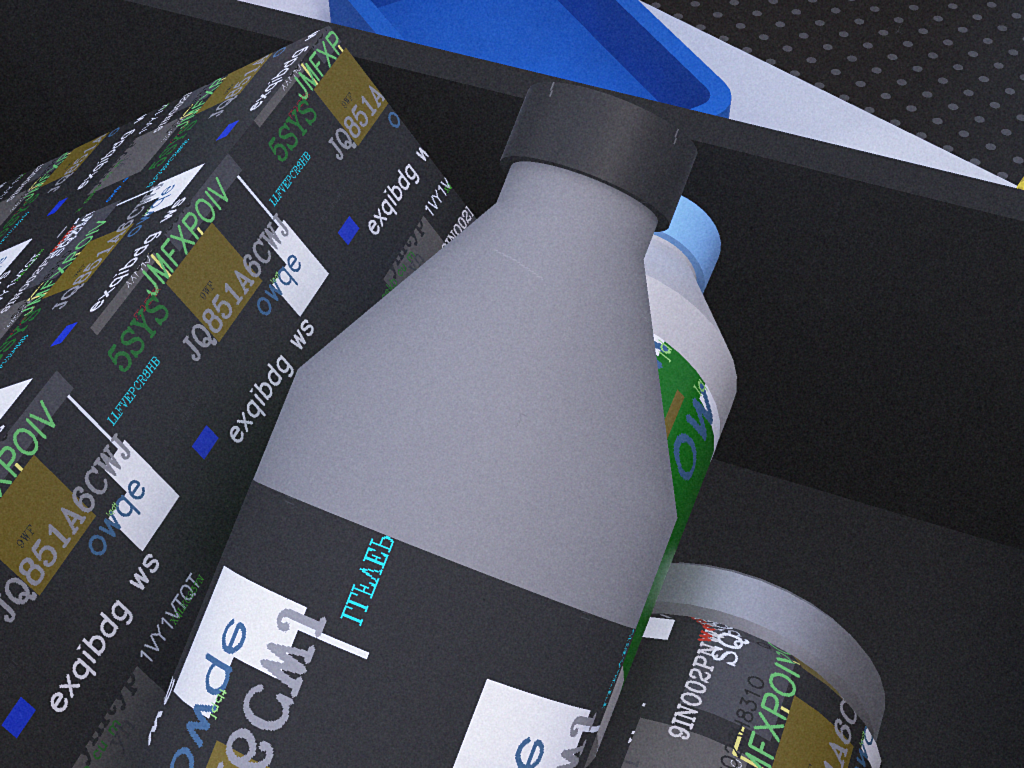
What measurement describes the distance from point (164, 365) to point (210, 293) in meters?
0.021

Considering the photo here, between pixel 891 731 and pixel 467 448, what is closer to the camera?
pixel 467 448

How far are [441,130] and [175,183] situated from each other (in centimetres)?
9.4

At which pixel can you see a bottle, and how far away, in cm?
(458,488), 22.5 cm

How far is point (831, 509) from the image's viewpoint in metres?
0.463

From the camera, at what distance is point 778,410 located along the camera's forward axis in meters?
0.450

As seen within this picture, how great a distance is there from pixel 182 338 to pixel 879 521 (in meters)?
0.226

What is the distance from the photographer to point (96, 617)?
29.7 centimetres

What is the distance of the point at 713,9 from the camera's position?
192.3 centimetres

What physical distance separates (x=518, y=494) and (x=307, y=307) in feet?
0.454

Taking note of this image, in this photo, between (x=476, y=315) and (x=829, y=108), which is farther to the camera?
(x=829, y=108)

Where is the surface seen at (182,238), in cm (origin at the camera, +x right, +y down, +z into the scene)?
(-6.8, -3.0, 32.9)

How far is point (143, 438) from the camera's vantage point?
312 millimetres

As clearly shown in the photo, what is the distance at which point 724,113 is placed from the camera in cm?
54.8

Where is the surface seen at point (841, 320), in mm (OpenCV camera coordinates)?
(86, -17, 417)

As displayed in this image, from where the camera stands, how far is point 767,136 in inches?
15.49

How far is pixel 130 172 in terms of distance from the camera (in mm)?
382
